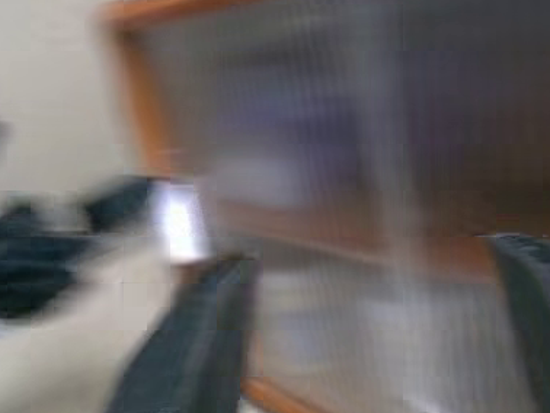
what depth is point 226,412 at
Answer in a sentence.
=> Point 226,412 appears at a camera distance of 9.0 centimetres.
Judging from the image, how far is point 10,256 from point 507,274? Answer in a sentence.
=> Point 10,256 and point 507,274 sit about 28.9 centimetres from each other.
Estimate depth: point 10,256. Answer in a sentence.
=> Point 10,256 lies at roughly 32.1 centimetres from the camera.
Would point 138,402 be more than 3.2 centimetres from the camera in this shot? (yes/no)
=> yes
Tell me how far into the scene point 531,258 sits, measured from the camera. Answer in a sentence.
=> Point 531,258 has a depth from the camera of 9.2 centimetres.
